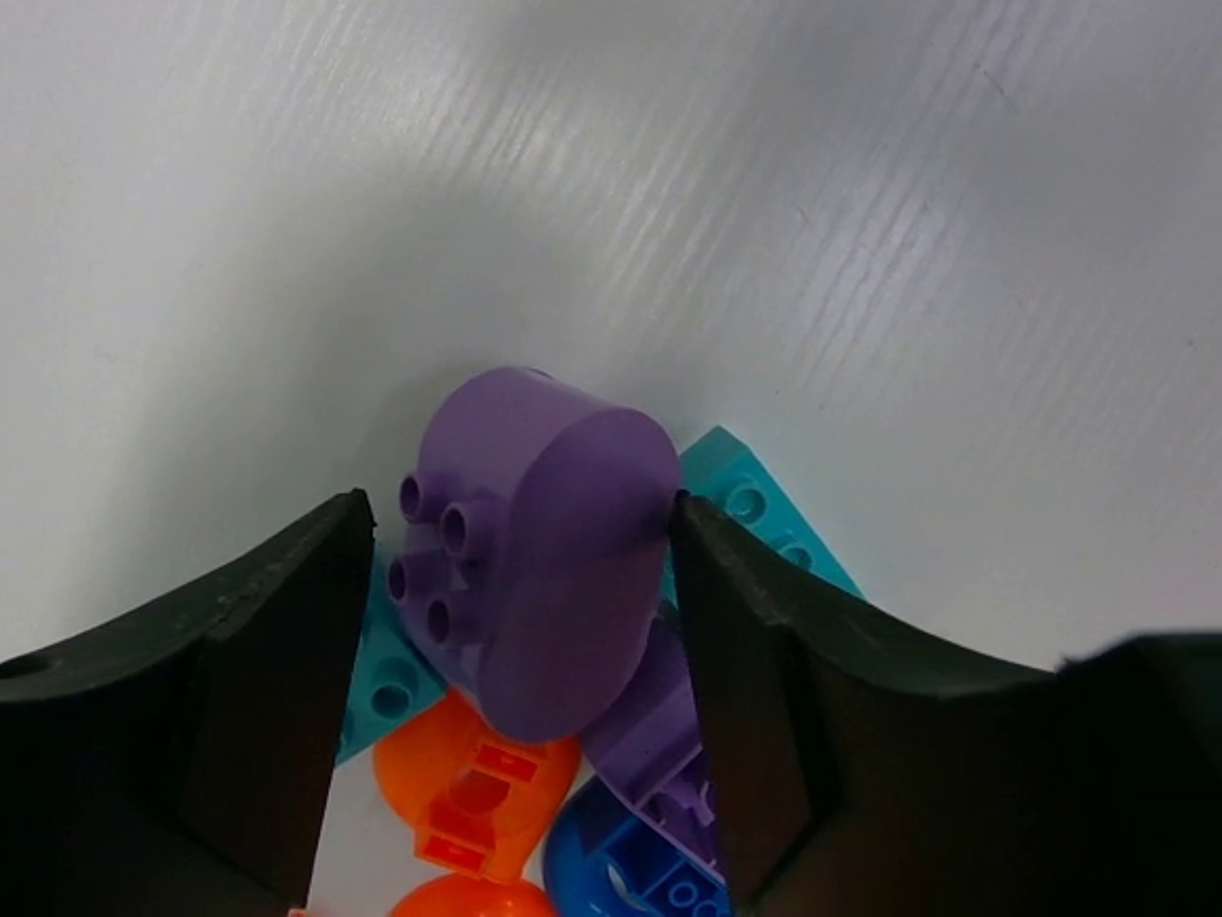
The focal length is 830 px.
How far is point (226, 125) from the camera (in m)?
0.155
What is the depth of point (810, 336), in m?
0.176
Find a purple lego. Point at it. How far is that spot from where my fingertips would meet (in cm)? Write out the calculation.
Where the fingertips would meet: at (518, 515), depth ≈ 14.9 cm
Purple lego: at (536, 500), depth ≈ 13.3 cm
Forward = object depth - fingertip depth = 13.3 - 14.9 = -1.6 cm
Right of the fingertips ≈ 0.4 cm
Down from the fingertips ≈ -0.4 cm
Distance = √(forward² + right² + down²) = √((-1.6)² + 0.4² + (-0.4)²) = 1.7 cm
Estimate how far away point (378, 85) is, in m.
0.156
